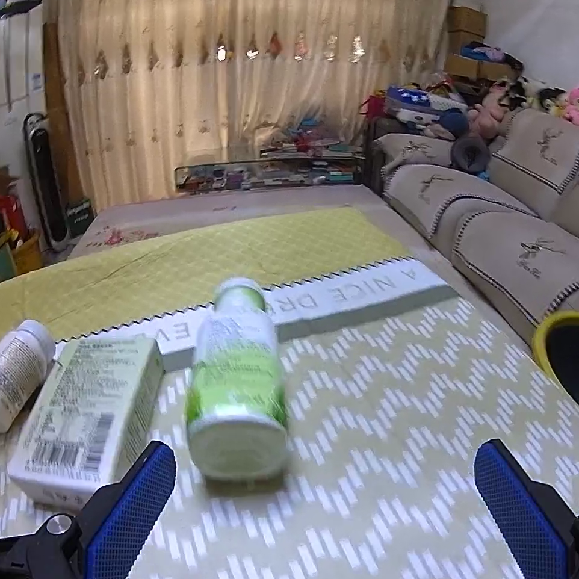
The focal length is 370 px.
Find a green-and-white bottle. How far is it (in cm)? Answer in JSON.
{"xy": [237, 382], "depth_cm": 16.6}
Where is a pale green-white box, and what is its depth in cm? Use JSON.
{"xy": [89, 412], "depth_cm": 17.9}
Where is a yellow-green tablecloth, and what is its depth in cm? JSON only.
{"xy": [384, 430], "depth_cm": 22.3}
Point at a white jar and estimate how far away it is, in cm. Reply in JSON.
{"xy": [8, 373], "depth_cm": 17.8}
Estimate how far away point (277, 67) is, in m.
2.105
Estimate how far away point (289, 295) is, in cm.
32.5
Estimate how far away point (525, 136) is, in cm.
159.8
